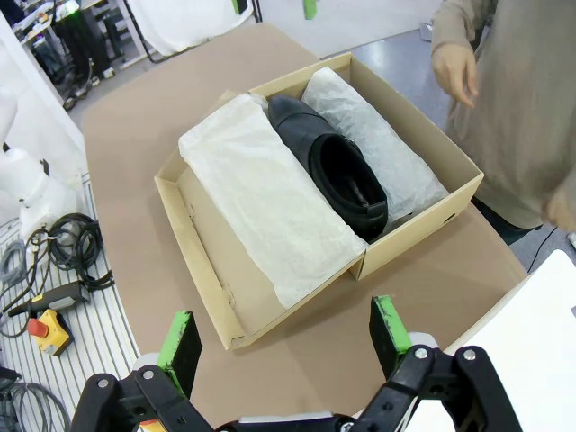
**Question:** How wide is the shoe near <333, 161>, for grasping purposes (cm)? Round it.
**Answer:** ~7 centimeters

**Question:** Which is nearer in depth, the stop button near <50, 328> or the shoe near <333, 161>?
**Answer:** The shoe

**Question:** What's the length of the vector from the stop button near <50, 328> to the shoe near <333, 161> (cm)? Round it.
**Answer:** ~67 centimeters

